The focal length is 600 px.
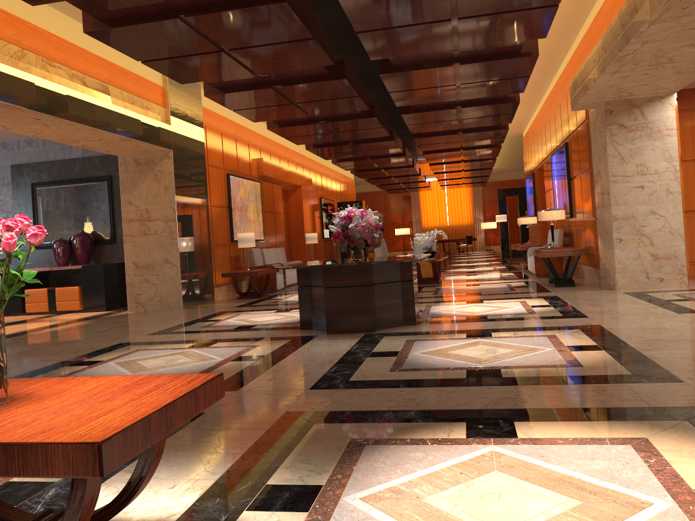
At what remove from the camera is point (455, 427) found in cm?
300

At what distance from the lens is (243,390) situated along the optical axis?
4094 mm

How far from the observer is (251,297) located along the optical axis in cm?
1161

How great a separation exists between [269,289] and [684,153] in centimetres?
798

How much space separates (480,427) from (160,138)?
8.30 m

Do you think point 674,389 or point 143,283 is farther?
point 143,283

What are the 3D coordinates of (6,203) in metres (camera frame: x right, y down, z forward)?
(-6.91, -0.67, 12.19)

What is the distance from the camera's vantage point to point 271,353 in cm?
543

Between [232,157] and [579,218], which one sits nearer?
[579,218]

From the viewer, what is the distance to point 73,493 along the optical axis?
1572 mm

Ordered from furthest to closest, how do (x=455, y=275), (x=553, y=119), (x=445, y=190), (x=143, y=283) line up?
(x=445, y=190)
(x=455, y=275)
(x=553, y=119)
(x=143, y=283)

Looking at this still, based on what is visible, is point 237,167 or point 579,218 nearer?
point 579,218

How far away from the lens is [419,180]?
24.7 metres

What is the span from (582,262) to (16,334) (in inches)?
362

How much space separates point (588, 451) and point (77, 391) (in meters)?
2.04

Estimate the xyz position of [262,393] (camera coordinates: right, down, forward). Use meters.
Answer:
(-0.56, 1.04, 3.98)

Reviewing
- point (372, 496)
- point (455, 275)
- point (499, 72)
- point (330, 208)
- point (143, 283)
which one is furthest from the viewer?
point (330, 208)

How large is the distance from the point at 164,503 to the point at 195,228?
8.98 metres

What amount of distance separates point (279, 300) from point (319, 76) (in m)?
4.17

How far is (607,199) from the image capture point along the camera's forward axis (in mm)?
8866

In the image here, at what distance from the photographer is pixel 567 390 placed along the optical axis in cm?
354

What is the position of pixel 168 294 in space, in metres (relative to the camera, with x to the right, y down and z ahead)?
(-3.08, 0.99, 10.34)

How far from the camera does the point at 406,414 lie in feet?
10.8
